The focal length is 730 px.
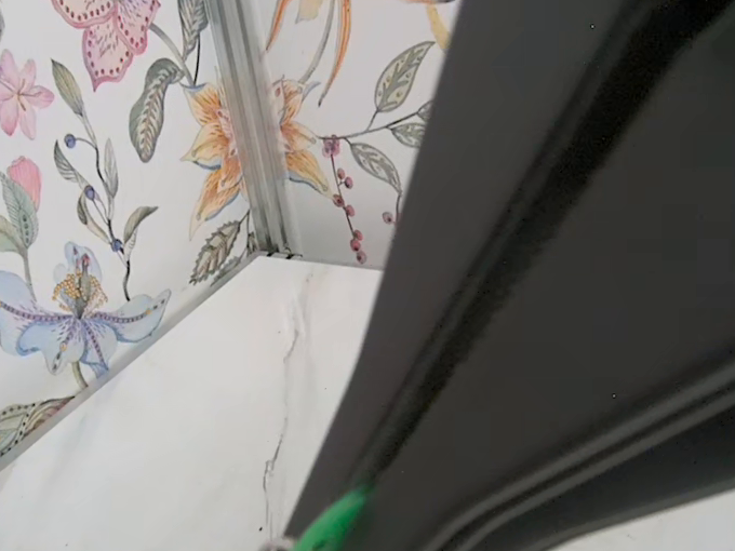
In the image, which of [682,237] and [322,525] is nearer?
[682,237]

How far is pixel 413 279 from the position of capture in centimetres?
7.5

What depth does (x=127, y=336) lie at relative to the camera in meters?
0.739

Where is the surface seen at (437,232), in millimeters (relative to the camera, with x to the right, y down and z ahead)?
(7, -4, 73)

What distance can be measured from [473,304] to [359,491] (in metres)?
0.024

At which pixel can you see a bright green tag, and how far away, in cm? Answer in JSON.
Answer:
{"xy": [318, 545], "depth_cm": 8.1}

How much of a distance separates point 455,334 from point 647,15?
0.097ft

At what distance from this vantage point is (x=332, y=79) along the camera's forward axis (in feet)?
2.645

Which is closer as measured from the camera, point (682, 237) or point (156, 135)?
point (682, 237)

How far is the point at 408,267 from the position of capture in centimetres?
7.6

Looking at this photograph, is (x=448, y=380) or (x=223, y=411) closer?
(x=448, y=380)

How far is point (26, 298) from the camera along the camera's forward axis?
631 millimetres

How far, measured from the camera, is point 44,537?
1.632 ft

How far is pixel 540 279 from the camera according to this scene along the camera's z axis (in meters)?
0.065

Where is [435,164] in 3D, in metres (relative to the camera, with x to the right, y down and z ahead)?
(0.006, -0.010, 0.074)

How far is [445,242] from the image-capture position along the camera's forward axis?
0.072 m

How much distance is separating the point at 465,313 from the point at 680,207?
0.021 m
